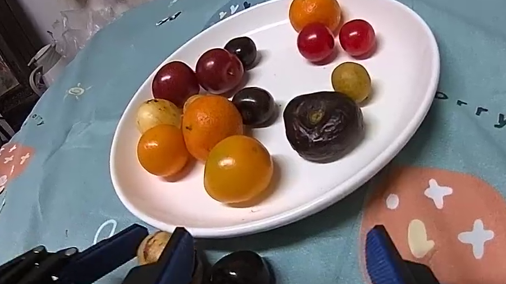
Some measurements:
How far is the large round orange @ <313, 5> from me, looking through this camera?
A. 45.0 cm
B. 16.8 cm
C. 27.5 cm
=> C. 27.5 cm
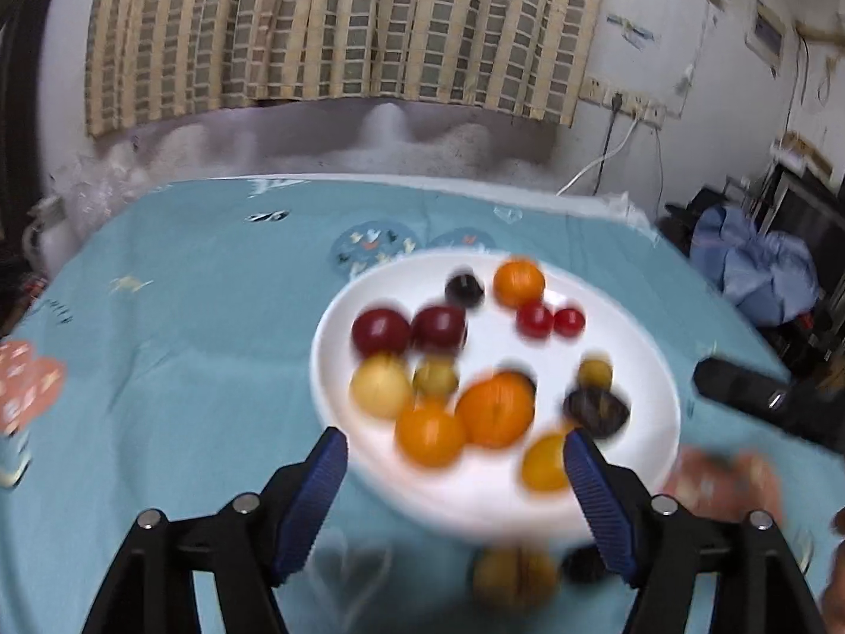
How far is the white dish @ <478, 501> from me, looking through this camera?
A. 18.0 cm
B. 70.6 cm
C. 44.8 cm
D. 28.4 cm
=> A. 18.0 cm
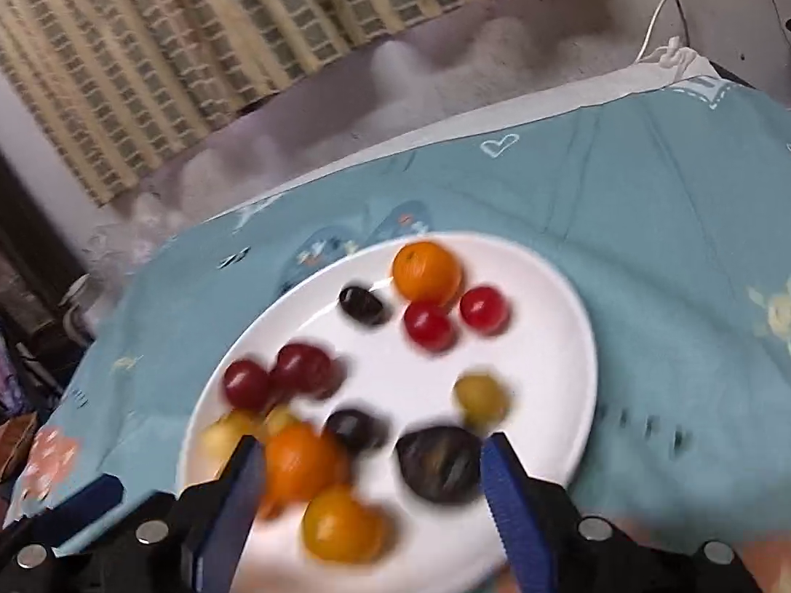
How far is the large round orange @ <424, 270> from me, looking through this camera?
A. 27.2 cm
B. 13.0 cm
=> A. 27.2 cm
